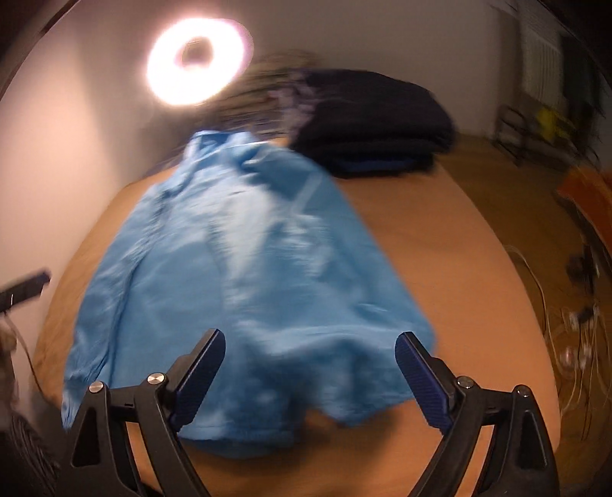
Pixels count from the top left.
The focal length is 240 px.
Tell me how far into the scene pixel column 185, row 229 sits, measured from the camera. Report lengths in mm. Format: JSON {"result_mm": 393}
What depth would a depth sensor at the camera report for pixel column 324, row 143? Report lengths in mm. Format: JSON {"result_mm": 391}
Camera-wise, pixel column 134, row 268 or pixel column 344, row 278, which is closer? Format: JSON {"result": "pixel column 344, row 278"}
